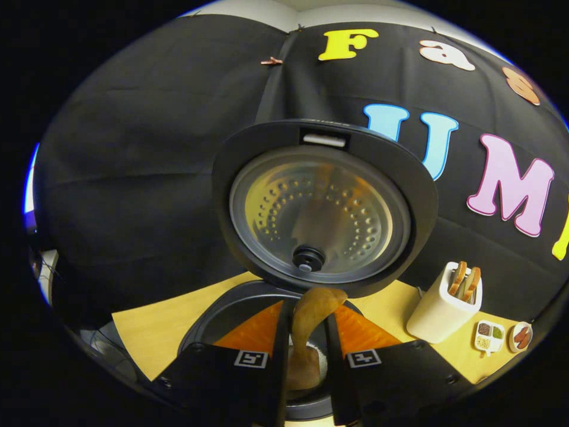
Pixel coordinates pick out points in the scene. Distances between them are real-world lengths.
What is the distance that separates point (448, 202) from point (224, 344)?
2.230ft

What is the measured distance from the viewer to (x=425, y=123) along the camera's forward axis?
1.419ft

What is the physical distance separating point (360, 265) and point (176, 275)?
884 mm

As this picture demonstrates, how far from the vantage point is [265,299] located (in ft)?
0.767

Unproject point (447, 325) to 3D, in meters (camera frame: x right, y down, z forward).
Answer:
(0.331, 0.270, 0.217)

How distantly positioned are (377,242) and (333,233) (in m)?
0.044

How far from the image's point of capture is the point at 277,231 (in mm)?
196

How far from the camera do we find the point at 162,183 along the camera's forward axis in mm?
708

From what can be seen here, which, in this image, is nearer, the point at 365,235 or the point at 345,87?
the point at 365,235

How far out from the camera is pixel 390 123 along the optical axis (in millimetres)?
512

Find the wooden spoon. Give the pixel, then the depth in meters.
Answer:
[310,315], 0.105 meters

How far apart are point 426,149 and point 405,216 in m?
0.545

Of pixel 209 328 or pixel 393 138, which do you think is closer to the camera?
pixel 209 328

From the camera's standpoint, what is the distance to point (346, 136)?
0.106 meters

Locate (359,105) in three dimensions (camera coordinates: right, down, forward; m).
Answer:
(0.255, -0.446, 0.550)

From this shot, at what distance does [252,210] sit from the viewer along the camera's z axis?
0.186m

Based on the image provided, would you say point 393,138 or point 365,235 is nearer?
point 365,235

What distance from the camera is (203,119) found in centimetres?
67.5

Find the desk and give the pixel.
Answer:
(163, 333)
